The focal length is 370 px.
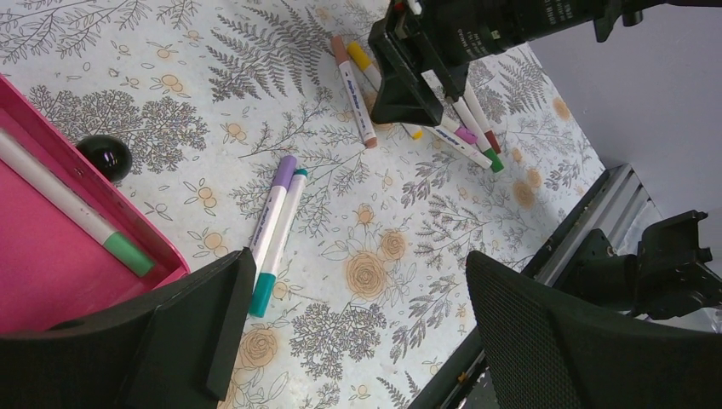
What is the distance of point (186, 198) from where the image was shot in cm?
26.5

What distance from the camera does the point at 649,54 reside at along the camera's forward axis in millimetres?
561

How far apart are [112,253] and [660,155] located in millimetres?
774

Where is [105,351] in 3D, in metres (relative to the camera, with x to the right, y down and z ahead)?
(-0.045, 0.025, 0.064)

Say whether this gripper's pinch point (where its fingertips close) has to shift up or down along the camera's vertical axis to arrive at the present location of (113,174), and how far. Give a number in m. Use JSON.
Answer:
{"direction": "up", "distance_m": 0.040}

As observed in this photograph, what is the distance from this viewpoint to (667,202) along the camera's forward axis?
2.098 ft

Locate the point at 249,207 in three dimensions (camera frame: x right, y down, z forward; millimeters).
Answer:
(-88, -1, 286)

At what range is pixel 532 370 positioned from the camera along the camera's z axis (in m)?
0.090

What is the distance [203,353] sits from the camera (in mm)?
102

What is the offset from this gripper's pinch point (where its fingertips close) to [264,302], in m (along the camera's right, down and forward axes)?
(-0.068, 0.048, 0.112)

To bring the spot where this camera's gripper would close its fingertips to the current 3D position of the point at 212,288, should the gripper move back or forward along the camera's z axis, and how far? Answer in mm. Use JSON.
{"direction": "back", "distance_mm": 42}

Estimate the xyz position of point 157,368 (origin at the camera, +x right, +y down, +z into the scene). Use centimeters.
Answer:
(-4.5, 3.5, 8.0)

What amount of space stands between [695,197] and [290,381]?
2.355 ft

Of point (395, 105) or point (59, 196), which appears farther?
point (395, 105)

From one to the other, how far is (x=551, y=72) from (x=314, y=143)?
0.537m

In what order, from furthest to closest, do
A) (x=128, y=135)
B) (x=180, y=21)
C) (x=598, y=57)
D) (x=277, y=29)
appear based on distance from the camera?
(x=598, y=57) → (x=277, y=29) → (x=180, y=21) → (x=128, y=135)

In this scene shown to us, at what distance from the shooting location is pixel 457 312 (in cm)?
35.6

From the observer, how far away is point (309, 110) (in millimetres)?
342

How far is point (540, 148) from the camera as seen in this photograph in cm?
51.8

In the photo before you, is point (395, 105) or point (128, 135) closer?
point (128, 135)

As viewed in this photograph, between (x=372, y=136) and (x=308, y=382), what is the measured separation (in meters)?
0.220

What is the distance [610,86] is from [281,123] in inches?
23.04

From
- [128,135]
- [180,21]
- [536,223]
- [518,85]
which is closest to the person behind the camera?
[128,135]

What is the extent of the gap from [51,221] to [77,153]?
0.163 ft

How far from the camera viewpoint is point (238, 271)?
131 mm

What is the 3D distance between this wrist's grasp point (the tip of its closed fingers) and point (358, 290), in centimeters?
16.9
